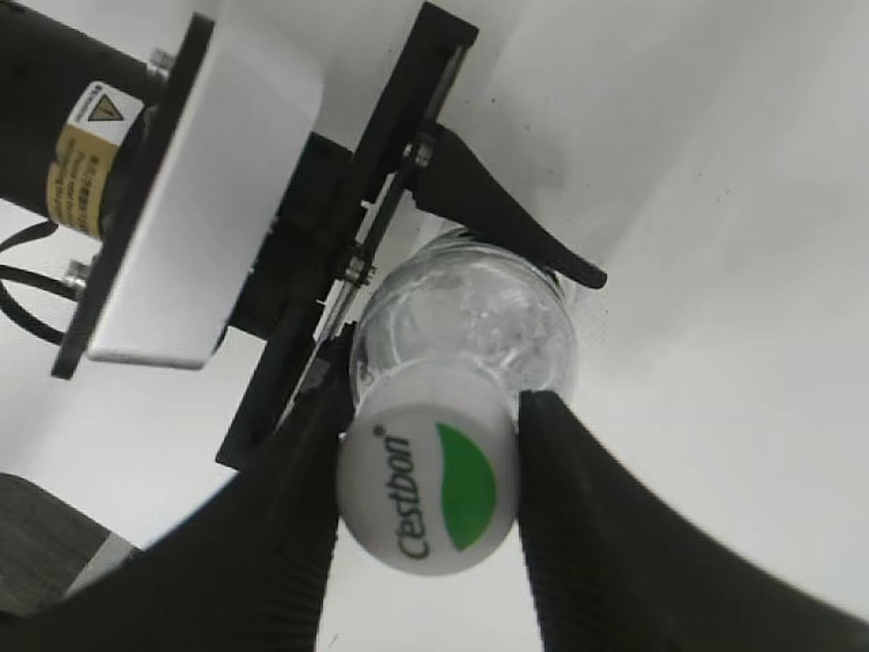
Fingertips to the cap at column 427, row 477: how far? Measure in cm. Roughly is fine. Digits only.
2
